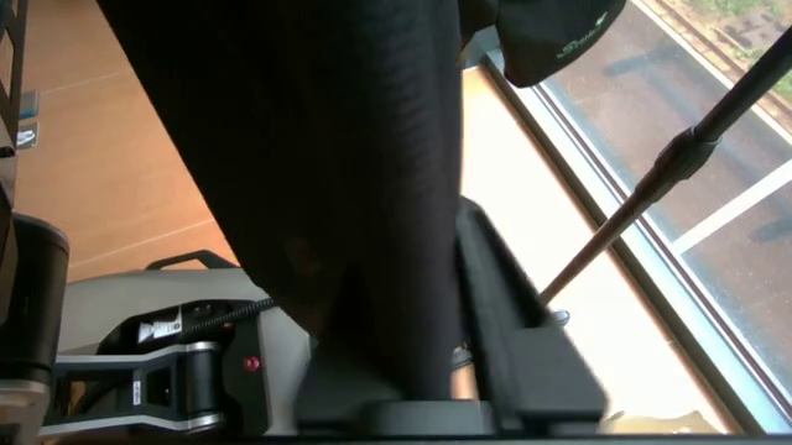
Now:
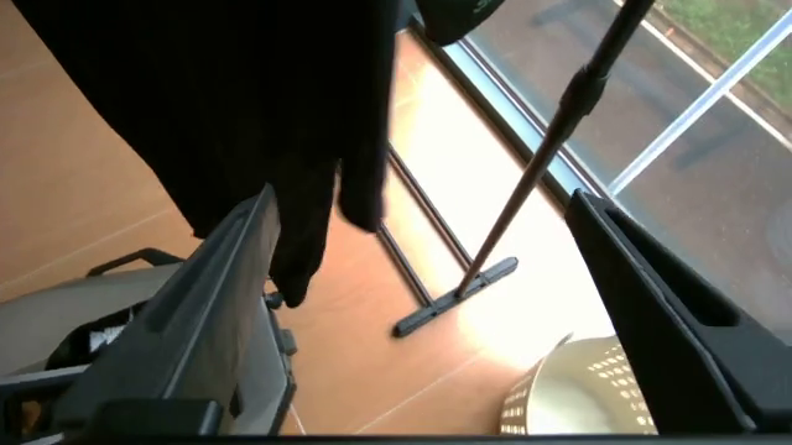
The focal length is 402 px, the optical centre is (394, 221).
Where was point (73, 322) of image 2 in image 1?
[128, 311]
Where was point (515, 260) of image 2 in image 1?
[567, 315]
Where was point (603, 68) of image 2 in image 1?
[714, 132]
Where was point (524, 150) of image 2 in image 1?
[587, 199]
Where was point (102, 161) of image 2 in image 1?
[175, 161]
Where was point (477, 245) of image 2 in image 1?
hidden
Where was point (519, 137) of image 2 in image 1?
[584, 188]
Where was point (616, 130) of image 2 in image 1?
[692, 191]
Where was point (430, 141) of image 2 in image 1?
[489, 179]
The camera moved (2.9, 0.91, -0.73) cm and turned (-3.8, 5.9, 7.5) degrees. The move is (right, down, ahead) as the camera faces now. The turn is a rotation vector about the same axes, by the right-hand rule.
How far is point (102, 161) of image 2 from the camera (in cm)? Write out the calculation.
In image 1: (175, 161)
Lens distortion: small
Corrected for the turn = (175, 161) rotated by (3.8, -5.9, -7.5) degrees = (107, 163)
Disparity in x = 107 - 102 = 5 px, too small to triangulate
Depth ≈ 123.4 cm
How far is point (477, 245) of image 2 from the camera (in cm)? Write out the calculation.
In image 1: hidden, so can't triangulate
Depth ≈ 112.3 cm
